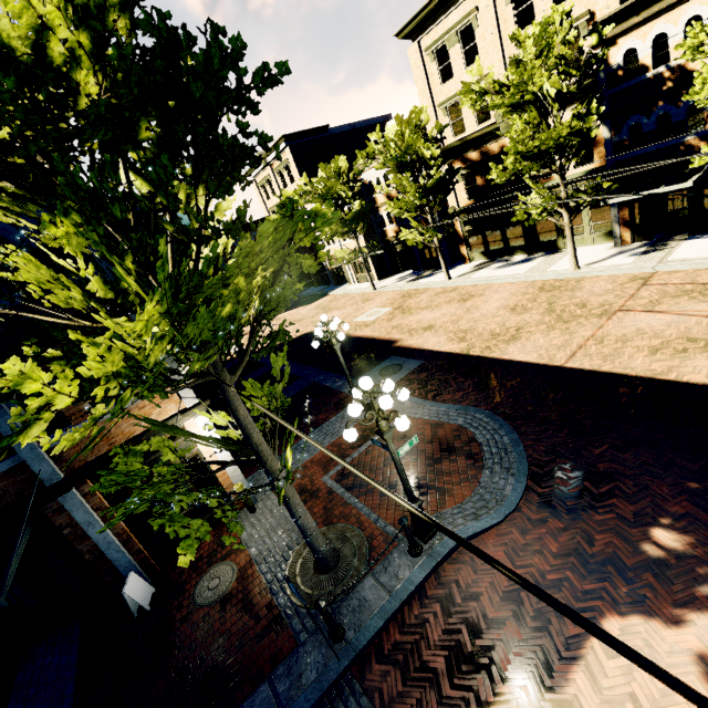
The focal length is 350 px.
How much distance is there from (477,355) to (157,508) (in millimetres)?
11474

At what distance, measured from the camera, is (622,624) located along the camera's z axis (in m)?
4.92

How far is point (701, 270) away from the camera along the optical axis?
13.2 meters

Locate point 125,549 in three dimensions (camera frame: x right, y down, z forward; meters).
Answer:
(-5.42, 4.64, 8.41)

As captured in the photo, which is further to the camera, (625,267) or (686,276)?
(625,267)

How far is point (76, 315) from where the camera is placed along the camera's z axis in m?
7.45

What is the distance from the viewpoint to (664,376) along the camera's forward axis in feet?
29.4

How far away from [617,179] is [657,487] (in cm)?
1661

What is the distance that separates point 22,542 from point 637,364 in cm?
1479

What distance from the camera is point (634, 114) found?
1548 centimetres

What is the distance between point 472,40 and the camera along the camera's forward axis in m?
19.5

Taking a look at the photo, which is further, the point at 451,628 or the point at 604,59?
the point at 604,59

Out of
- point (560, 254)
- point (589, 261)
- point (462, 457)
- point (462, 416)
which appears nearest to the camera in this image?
point (462, 457)

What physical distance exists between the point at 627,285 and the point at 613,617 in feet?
43.8

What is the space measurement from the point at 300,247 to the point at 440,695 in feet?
136

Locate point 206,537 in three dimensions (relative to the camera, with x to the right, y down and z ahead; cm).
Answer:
(-190, 235, 455)

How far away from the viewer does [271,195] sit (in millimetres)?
41281

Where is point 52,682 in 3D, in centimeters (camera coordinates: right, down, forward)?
(-608, 662, 714)

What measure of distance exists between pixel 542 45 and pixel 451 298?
1129cm

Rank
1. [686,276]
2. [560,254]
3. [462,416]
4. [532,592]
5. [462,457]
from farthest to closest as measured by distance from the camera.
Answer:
[560,254]
[686,276]
[462,416]
[462,457]
[532,592]

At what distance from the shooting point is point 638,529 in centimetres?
595

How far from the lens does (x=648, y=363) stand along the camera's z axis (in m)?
9.61

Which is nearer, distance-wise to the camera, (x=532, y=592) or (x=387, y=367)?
(x=532, y=592)
